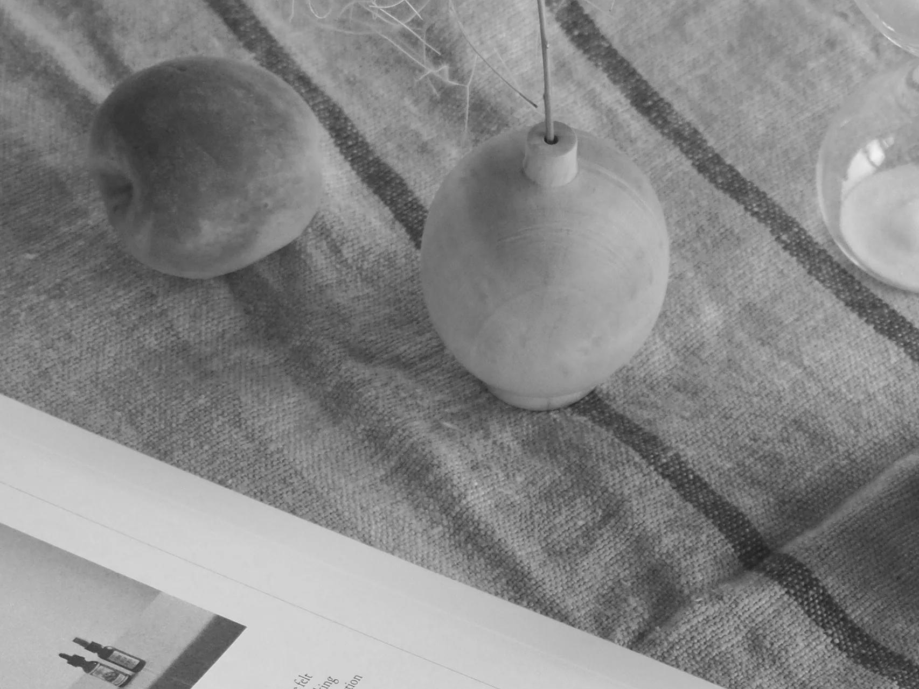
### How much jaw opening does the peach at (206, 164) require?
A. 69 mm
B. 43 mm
A

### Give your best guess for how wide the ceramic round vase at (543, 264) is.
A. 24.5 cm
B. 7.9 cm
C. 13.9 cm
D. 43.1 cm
B

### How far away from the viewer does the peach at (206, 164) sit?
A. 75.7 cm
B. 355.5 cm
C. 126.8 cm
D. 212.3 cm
A

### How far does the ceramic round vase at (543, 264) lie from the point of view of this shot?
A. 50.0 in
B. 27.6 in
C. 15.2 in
B

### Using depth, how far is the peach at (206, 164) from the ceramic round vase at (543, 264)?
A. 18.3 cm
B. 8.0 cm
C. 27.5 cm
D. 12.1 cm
D

